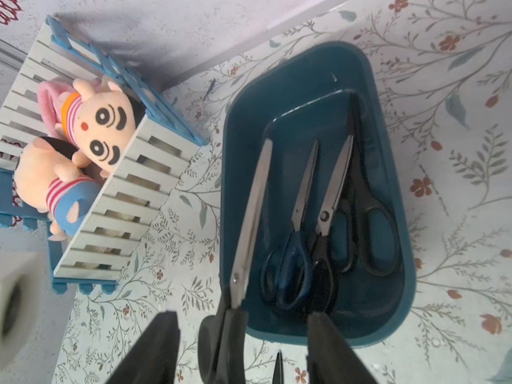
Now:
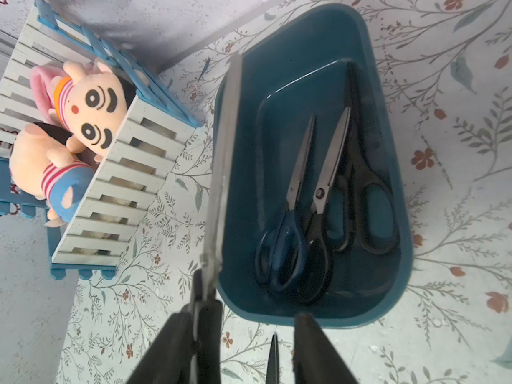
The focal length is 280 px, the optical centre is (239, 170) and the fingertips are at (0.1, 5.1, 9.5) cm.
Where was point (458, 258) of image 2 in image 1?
[454, 281]
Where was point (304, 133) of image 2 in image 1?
[308, 158]
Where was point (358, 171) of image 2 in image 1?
[360, 196]
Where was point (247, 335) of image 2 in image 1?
[252, 352]
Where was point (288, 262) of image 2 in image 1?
[294, 281]
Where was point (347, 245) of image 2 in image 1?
[351, 266]
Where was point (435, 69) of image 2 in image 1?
[432, 104]
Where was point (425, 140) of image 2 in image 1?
[423, 169]
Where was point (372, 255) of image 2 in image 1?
[374, 277]
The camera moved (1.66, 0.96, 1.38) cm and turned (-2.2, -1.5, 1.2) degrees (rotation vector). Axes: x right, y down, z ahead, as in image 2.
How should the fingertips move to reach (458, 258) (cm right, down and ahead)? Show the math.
Match in image 1: (454, 281)
Lens distortion: small
Without the rotation = (454, 281) rotated by (2.2, 1.5, -1.2) degrees = (465, 266)
Disparity in y = 266 − 258 = 8 px, too small to triangulate
Depth by eye ≈ 19.8 cm
Right of the camera ≈ 15.5 cm
Down from the camera ≈ 5.8 cm
Offset = (right, down, depth) − fingertips = (15.5, 5.8, 19.8) − (0.1, 5.1, 9.5) = (15.4, 0.7, 10.3) cm
Between the fingers? no
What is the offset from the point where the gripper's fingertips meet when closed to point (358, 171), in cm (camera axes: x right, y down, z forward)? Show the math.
Match in image 1: (360, 196)
Lens distortion: small, but non-square pixels can throw off triangulation
Depth by eye ≈ 25.3 cm
Right of the camera = (x − centre x) × depth / focal length = (358 − 239) × 25.3 / 280 = 10.8 cm
Down from the camera = (y − centre y) × depth / focal length = (171 − 170) × 25.3 / 280 = 0.1 cm
Offset = (right, down, depth) − fingertips = (10.8, 0.1, 25.3) − (0.1, 5.1, 9.5) = (10.7, -5.0, 15.8) cm
Between the fingers? no
